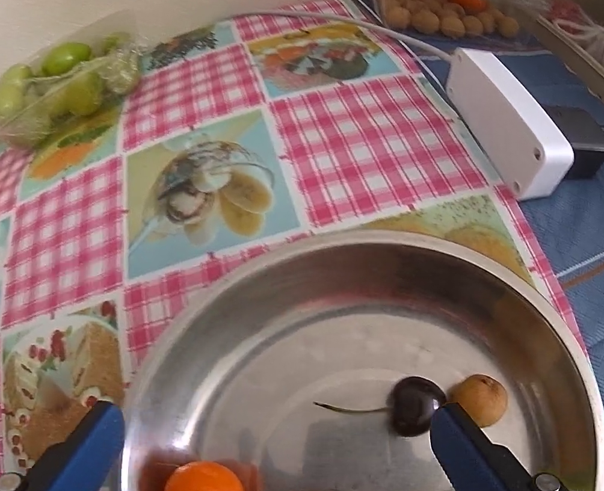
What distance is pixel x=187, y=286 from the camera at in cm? Roughly 20.8 cm.
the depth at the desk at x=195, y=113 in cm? Estimated at 28.4 cm.
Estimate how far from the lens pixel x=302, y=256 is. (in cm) It's 17.3 cm away.
